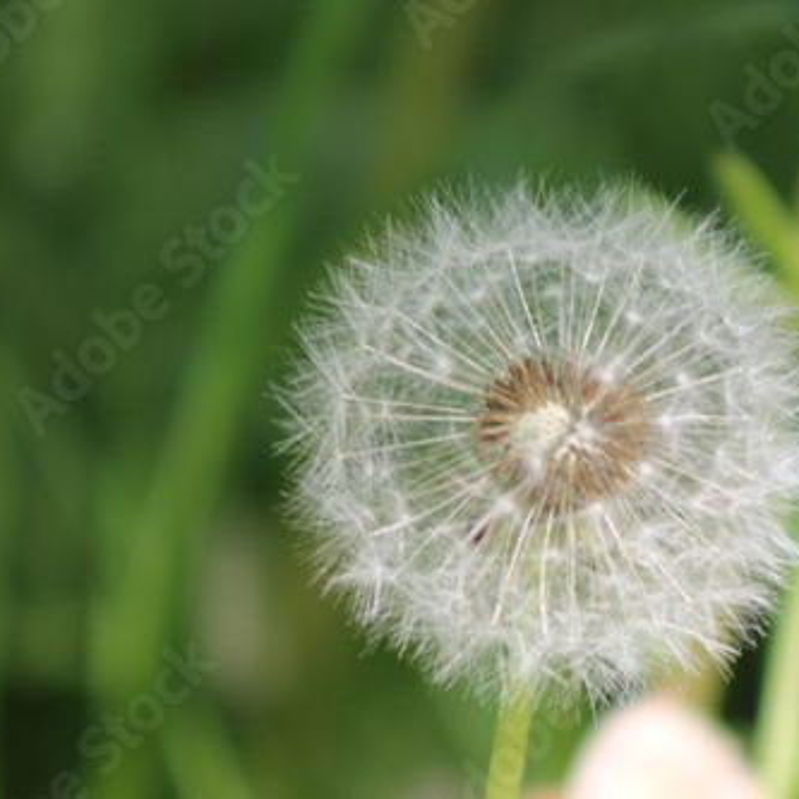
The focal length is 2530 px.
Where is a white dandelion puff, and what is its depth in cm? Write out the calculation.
Position in the image: (555, 437)
Edges: (301, 337), (795, 548)
Span in the image = √((795 - 301)² + (548 - 337)²) = 537 px
Actual span ≈ 4.3 cm
Depth = focal length × actual span / span in the image = 2530 × 4.3 / 537 = 20.3 cm
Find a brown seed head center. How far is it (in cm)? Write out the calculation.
Position in the image: (560, 433)
Edges: (478, 411), (639, 454)
Span in the image = √((639 - 478)² + (454 - 411)²) = 167 px
Actual span ≈ 1.3 cm
Depth = focal length × actual span / span in the image = 2530 × 1.3 / 167 = 19.7 cm
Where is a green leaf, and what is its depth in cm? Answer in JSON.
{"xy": [764, 217], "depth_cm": 24.6}
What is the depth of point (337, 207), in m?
0.334
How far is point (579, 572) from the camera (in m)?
0.196
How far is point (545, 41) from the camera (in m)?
0.347
